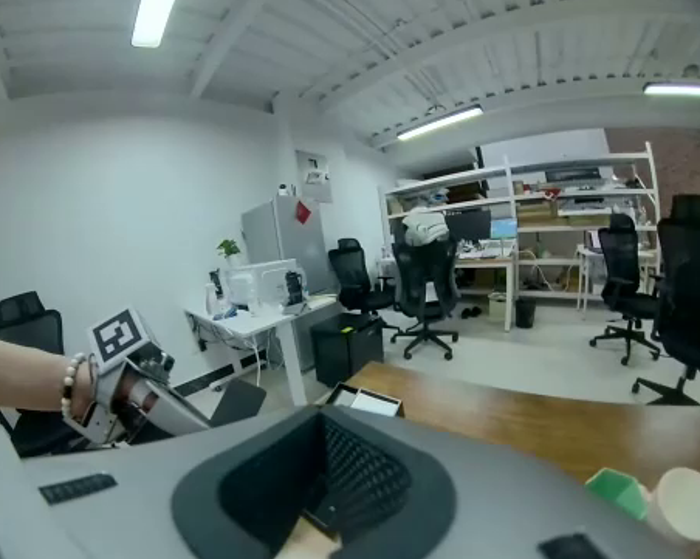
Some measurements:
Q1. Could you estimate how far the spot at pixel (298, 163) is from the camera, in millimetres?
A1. 2231 millimetres from the camera.

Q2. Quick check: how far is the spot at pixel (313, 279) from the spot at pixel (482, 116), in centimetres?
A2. 340.0 centimetres or so.

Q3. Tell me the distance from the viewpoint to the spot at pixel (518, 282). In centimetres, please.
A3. Looks like 261.8 centimetres.

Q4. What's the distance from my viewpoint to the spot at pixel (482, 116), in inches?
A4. Roughly 113.1 inches from the viewpoint.

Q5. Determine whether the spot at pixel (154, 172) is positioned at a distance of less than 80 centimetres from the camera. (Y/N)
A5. N

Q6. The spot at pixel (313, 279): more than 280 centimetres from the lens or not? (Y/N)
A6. N

